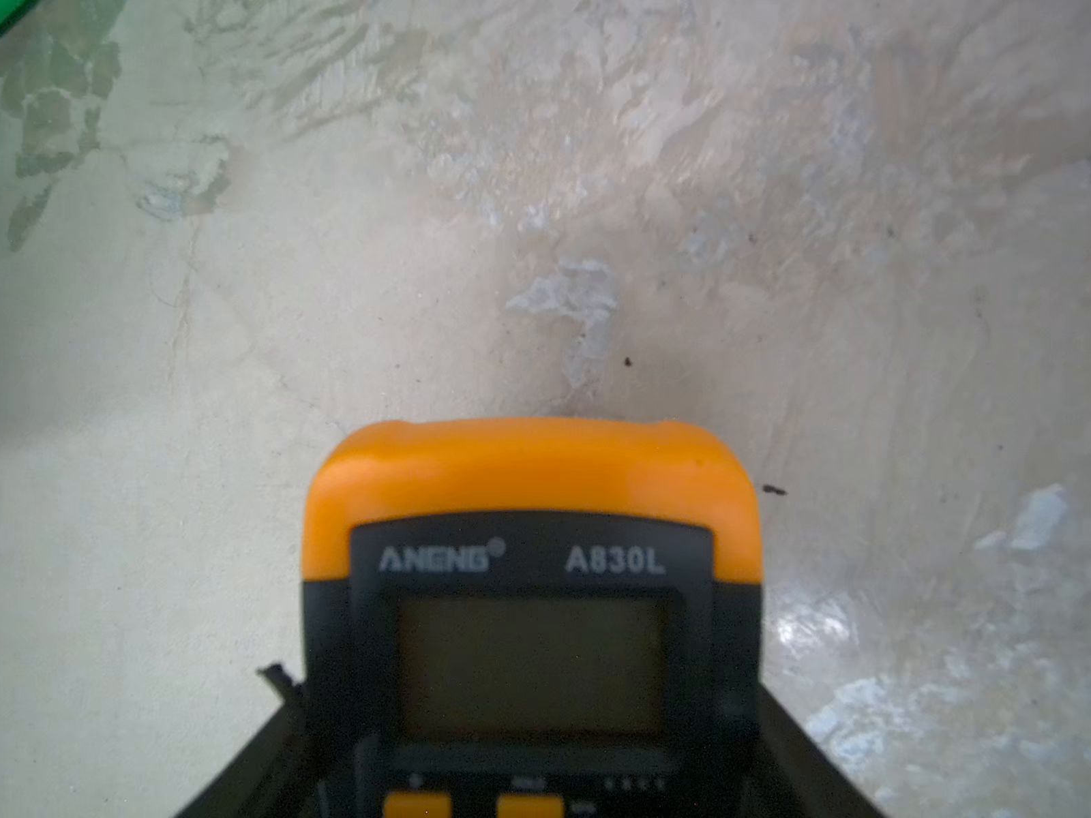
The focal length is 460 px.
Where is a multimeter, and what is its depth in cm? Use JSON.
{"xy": [531, 564], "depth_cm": 6.7}
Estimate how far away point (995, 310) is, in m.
0.110
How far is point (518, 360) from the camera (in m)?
0.141
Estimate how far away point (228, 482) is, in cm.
17.2
